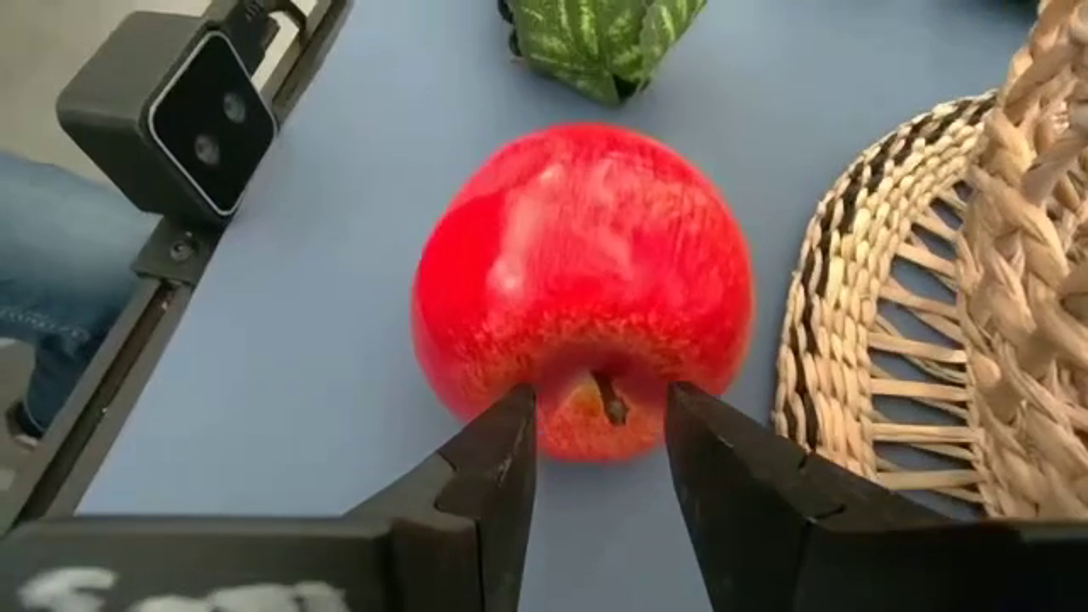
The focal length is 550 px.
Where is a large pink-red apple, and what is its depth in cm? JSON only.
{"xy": [583, 296], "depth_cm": 10.3}
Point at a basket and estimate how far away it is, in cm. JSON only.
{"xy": [935, 328], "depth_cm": 18.6}
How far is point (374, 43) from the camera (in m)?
0.225
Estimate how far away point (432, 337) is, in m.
0.115
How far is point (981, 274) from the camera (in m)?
0.131
